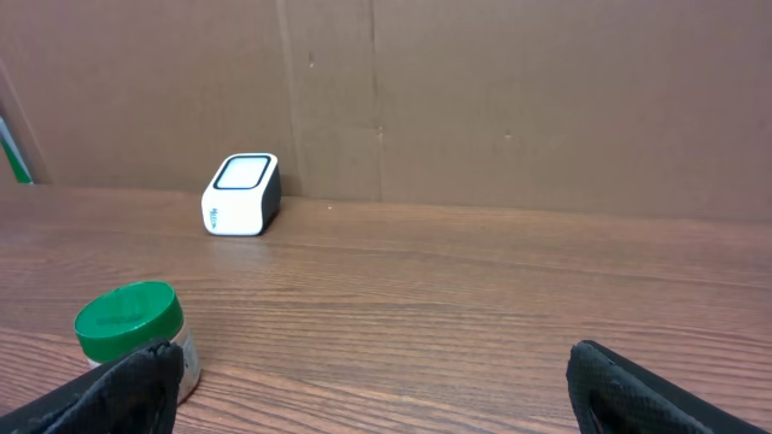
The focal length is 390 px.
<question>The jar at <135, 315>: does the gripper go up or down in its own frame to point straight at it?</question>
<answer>down</answer>
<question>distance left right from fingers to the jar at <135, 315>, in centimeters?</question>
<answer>17.7 centimeters to the left</answer>
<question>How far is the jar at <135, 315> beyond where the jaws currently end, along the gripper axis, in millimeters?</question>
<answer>around 150 millimeters</answer>
